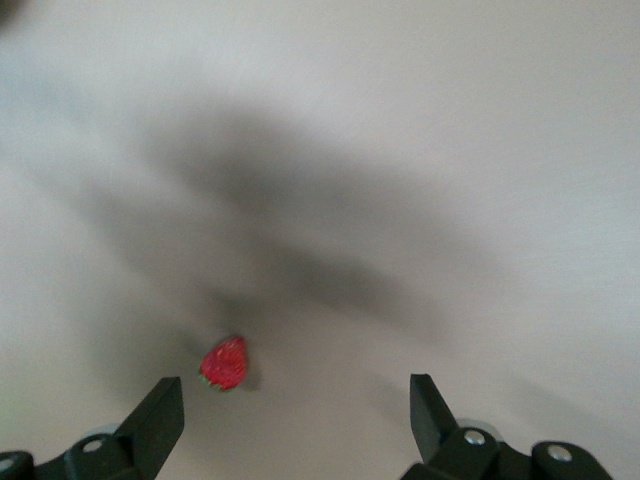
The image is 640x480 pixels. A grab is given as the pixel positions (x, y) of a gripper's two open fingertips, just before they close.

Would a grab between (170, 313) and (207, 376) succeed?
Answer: No

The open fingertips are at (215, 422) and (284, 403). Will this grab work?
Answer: No

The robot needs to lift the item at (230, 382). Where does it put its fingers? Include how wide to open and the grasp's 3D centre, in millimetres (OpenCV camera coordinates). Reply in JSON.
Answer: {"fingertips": [[211, 331], [248, 398]], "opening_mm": 55, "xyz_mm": [-68, 90, 281]}

